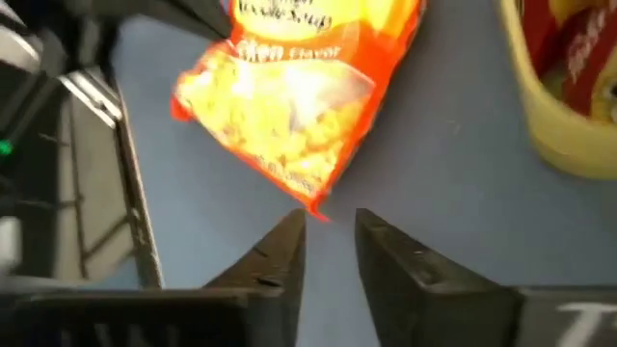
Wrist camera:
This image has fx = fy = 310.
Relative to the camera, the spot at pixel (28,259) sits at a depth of 308 mm.
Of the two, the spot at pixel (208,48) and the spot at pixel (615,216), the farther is the spot at pixel (208,48).
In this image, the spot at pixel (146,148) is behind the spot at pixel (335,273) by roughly 103 mm.
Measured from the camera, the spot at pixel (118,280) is 224 mm away.
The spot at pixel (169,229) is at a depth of 203 mm.
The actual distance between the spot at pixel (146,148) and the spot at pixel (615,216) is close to 263 mm.
